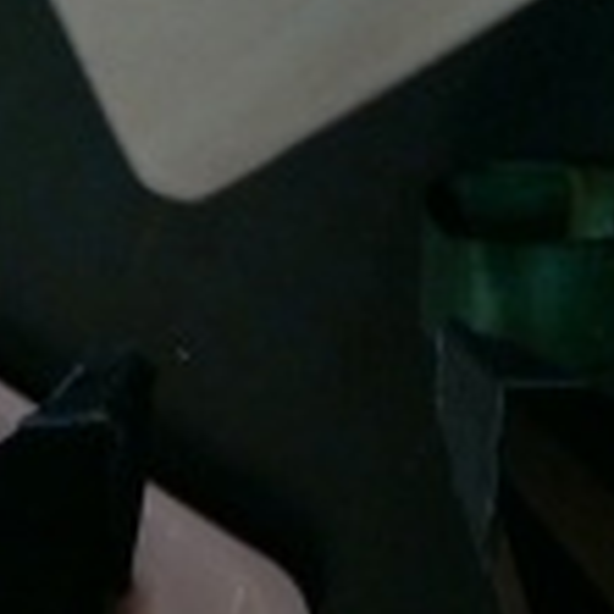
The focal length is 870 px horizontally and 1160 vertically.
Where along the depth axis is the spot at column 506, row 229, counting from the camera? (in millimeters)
179 mm

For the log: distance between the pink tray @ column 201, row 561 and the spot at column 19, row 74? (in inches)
3.8 in

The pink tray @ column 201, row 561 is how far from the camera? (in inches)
8.4 in

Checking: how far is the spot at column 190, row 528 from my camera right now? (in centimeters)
20.8 cm

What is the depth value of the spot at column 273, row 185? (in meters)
0.184 m

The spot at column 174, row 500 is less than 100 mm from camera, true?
No

